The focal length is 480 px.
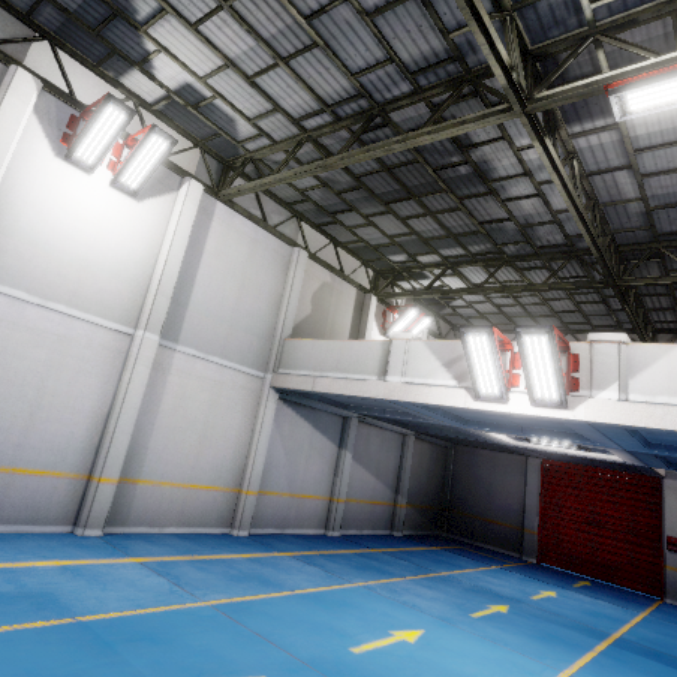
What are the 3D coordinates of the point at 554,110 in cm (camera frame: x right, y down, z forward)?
(387, -415, 858)

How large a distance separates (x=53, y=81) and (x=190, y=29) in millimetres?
3155

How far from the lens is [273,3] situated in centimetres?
732

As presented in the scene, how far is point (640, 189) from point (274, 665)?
11222mm

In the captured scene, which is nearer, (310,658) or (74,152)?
(310,658)

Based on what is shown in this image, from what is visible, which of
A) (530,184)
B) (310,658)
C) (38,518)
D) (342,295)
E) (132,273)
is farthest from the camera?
(342,295)

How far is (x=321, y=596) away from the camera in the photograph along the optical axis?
9067 millimetres

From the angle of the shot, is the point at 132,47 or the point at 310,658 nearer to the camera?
the point at 310,658

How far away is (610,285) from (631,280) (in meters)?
0.47

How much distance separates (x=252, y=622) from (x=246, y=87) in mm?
9474

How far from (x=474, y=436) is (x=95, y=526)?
1227 cm

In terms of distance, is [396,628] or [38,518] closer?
[396,628]

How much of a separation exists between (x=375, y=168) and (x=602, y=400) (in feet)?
22.8

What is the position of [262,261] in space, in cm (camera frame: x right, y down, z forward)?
(-218, -223, 1328)

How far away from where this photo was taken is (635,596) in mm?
16856

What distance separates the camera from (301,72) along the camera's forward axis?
344 inches

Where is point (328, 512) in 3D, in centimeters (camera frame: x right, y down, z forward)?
(-39, 540, 1572)

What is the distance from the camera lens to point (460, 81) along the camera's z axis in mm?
8215

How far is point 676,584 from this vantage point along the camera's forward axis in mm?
17019

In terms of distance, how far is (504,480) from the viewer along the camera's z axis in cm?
2099

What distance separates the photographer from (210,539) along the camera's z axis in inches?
450

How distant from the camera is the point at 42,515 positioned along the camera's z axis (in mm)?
8932

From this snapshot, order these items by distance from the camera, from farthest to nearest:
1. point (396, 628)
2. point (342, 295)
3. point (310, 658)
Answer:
point (342, 295)
point (396, 628)
point (310, 658)
